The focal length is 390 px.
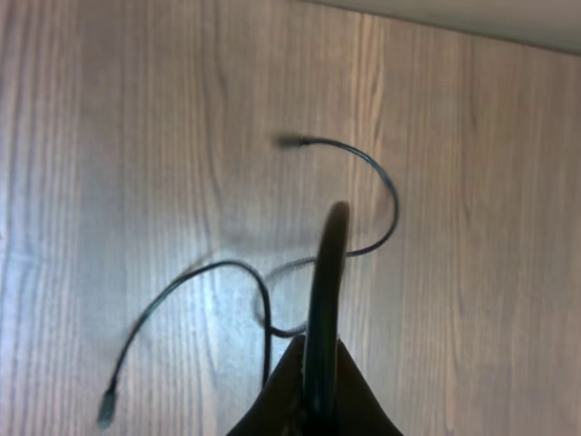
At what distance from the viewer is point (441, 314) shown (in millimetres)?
449

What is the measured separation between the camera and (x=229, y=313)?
1.292ft

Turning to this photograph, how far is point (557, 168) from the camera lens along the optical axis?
471mm

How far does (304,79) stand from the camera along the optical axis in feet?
1.293

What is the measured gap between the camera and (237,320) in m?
0.396

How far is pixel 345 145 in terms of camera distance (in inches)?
16.06

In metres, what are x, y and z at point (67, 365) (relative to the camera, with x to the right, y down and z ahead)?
(-0.198, 0.131, 0.365)

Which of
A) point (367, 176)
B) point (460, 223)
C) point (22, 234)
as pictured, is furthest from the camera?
point (460, 223)

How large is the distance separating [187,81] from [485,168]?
34.2 cm

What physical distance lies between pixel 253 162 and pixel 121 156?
4.61 inches

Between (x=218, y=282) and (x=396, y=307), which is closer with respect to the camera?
(x=218, y=282)

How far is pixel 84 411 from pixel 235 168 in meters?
0.261

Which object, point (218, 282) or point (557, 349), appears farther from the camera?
point (557, 349)

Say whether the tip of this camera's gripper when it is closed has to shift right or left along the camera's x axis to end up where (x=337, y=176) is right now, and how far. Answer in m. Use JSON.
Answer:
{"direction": "right", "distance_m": 0.042}

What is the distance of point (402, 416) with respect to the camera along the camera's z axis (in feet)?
1.467

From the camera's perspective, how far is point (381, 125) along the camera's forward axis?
16.36 inches

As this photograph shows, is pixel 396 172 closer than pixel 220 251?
No

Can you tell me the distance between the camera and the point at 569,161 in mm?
474

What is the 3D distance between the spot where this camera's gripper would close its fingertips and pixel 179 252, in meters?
0.305

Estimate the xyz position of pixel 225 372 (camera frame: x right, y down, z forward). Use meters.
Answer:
(-0.064, 0.154, 0.397)

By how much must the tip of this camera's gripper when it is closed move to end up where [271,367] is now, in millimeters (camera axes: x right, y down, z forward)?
(-26, 120, 313)

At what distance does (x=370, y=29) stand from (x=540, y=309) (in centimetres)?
40.4

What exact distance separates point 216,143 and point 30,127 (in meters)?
0.151

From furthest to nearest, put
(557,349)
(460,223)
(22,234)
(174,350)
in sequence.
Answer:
1. (557,349)
2. (460,223)
3. (174,350)
4. (22,234)

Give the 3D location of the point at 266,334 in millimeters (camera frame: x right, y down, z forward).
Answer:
(-23, 119, 404)

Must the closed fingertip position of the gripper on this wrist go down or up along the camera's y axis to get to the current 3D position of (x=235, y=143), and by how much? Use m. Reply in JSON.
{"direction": "up", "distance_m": 0.105}

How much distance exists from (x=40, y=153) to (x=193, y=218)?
0.444 feet
